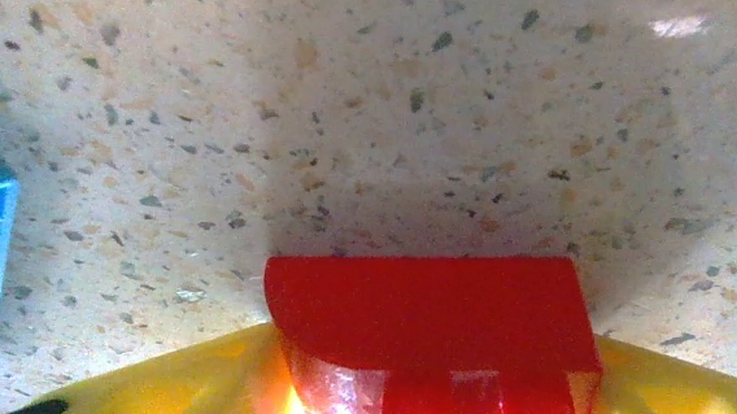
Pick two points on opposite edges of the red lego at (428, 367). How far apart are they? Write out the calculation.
Real size ≈ 4.3 cm
Edge pixels: (289, 367), (601, 367)
Size in the image = 601 − 289 = 312 px
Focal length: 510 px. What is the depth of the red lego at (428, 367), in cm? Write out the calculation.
Distance from the camera = focal length × real size / size in the image = 510 × 4.3 / 312 = 7.0 cm
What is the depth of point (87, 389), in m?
0.07
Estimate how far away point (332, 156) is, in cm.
6.8
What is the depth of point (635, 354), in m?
0.08
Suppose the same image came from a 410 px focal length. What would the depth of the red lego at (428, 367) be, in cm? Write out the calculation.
Distance from the camera = focal length × real size / size in the image = 410 × 4.3 / 312 = 5.7 cm
